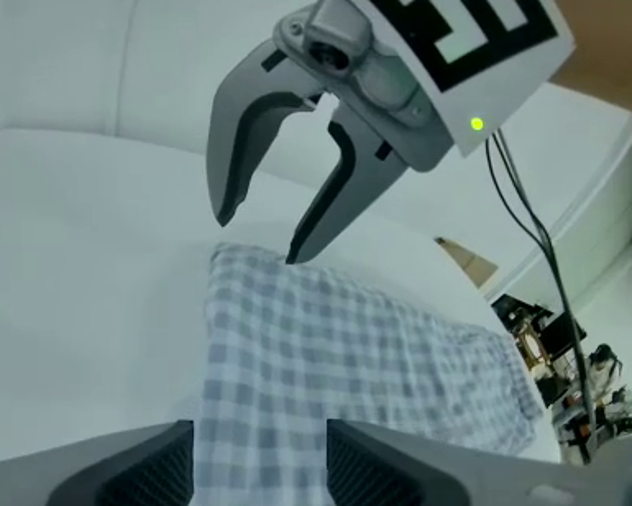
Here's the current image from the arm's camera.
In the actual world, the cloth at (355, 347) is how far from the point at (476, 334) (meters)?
I'd say 0.220 meters.
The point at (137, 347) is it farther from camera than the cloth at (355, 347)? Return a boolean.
False
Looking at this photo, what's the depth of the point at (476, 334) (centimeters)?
Its depth is about 32.8 centimeters.
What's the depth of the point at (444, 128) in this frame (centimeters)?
11.9 centimeters from the camera.
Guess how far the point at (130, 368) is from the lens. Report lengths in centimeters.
Its depth is about 12.2 centimeters.
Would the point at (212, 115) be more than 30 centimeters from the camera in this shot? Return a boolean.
False
